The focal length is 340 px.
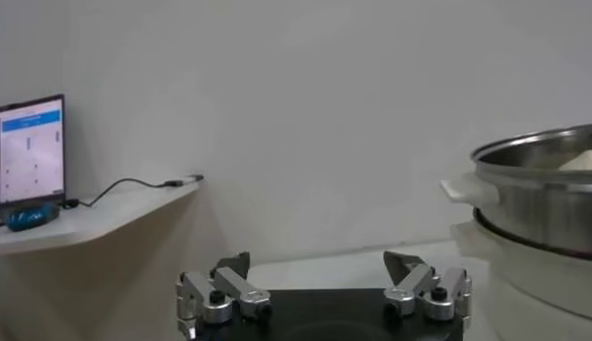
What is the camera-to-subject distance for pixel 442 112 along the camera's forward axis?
25.77 inches

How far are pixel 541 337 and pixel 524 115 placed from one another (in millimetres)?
463

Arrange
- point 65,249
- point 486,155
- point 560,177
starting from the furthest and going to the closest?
point 65,249 > point 486,155 > point 560,177

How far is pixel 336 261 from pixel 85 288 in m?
0.657

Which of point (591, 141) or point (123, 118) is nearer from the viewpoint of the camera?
point (591, 141)

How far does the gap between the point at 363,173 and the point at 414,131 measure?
5.16 inches

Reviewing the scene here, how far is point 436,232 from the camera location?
2.280 feet

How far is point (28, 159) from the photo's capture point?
2.444 ft

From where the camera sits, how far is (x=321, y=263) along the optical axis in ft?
2.283

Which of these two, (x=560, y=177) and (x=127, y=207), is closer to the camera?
(x=560, y=177)

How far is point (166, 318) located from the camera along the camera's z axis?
83.0 cm

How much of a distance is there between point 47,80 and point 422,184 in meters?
0.876

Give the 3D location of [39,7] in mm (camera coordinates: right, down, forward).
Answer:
(-573, -362, 756)

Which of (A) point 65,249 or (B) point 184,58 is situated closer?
(B) point 184,58

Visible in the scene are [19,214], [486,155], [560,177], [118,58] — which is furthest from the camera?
[118,58]

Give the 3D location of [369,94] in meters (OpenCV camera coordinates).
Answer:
(0.148, -0.152, 0.672)

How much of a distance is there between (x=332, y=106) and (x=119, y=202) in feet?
1.476

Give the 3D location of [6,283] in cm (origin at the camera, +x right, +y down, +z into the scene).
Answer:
(-77.8, 30.4, 89.2)

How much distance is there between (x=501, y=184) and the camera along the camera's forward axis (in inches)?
12.48

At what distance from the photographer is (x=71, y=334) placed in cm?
88.5

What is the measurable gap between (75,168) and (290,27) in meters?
0.603

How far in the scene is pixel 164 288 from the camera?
2.681ft

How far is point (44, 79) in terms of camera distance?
0.781 metres
